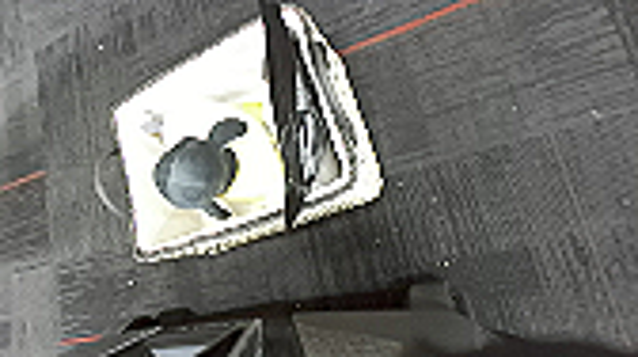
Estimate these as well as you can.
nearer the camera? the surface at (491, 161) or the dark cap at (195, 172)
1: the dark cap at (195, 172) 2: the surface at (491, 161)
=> 1
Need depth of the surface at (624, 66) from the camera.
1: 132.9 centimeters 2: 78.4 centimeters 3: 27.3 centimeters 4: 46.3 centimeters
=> 4
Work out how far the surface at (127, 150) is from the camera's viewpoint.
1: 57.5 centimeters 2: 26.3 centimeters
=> 1
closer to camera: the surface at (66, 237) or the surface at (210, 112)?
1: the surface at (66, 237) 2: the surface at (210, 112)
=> 2
